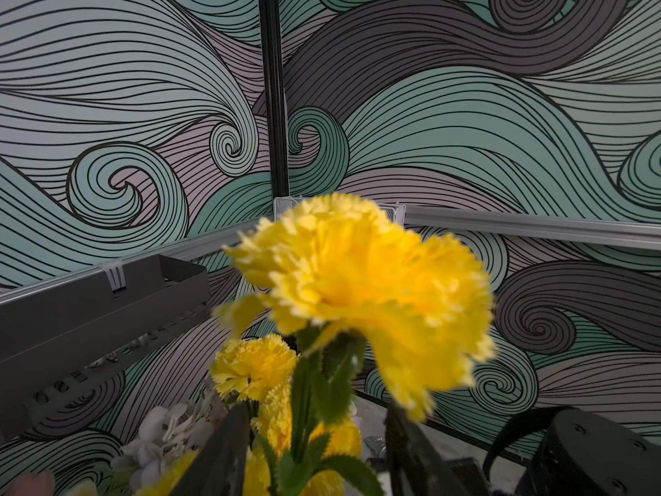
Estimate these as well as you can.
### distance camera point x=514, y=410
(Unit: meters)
Estimated at 0.571 m.

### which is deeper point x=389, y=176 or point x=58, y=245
Point x=389, y=176 is deeper.

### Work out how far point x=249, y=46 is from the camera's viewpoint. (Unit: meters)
It's roughly 0.537 m from the lens.

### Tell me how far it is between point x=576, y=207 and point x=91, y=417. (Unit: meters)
They're about 0.787 m apart.

